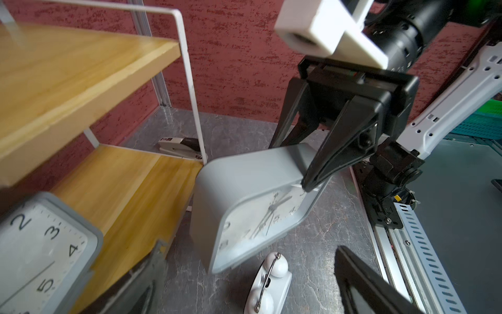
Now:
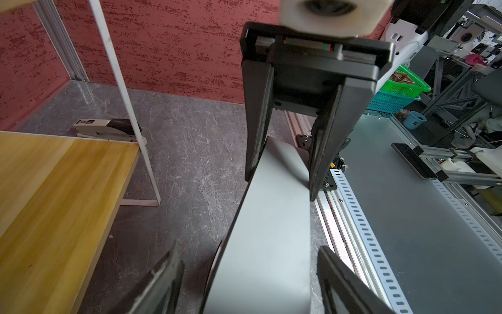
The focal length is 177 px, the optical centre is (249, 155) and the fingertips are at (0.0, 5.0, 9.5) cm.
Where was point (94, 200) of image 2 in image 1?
[168, 204]
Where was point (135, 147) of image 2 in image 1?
[200, 164]
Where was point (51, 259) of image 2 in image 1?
[139, 245]
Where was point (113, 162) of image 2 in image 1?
[183, 176]
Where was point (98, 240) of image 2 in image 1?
[169, 237]
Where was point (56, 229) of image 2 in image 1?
[144, 223]
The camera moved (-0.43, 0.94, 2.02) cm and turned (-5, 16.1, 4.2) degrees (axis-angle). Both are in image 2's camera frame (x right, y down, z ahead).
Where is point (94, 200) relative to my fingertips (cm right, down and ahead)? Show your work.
Same point in image 1: (168, 204)
Lens distortion: small, but non-square pixels can throw off triangulation
Depth ≈ 19.2 cm
Right of the camera ≈ -16.9 cm
Down from the camera ≈ 4.5 cm
Offset = (right, down, depth) − fingertips = (-16.9, 4.5, 19.2) − (0.0, 5.0, 9.5) = (-16.9, -0.5, 9.7) cm
Between the fingers? no
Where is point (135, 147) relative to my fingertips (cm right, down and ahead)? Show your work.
Same point in image 1: (200, 164)
Lens distortion: small
Without the rotation = (200, 164) rotated by (5, -16.1, -4.2) degrees = (141, 155)
Disparity in y = 155 − 147 = 8 px, too small to triangulate
Depth ≈ 24.6 cm
Right of the camera = (x − centre x) × depth / focal length = (135 − 249) × 24.6 / 177 = -15.8 cm
Down from the camera = (y − centre y) × depth / focal length = (147 − 155) × 24.6 / 177 = -1.1 cm
Offset = (right, down, depth) − fingertips = (-15.8, -1.1, 24.6) − (0.0, 5.0, 9.5) = (-15.8, -6.1, 15.1) cm
Between the fingers? no
